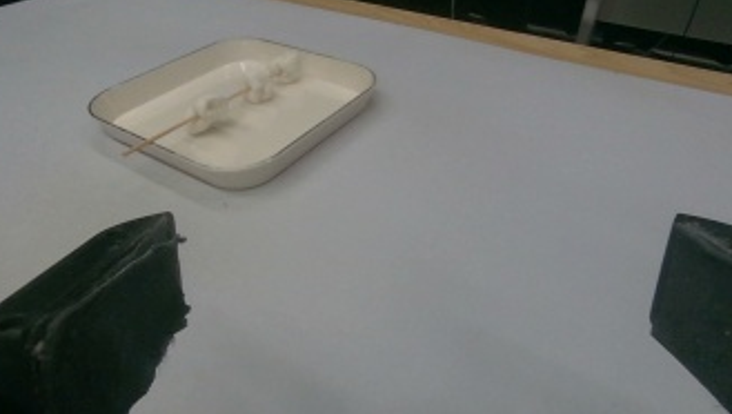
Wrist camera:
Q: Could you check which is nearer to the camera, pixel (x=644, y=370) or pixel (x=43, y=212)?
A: pixel (x=644, y=370)
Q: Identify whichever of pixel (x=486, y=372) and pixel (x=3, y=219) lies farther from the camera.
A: pixel (x=3, y=219)
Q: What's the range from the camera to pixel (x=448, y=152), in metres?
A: 0.295 meters
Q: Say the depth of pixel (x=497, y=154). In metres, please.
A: 0.293 meters
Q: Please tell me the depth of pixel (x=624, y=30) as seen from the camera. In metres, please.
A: 1.557 meters
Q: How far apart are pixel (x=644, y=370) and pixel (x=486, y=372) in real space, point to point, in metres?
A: 0.060 meters
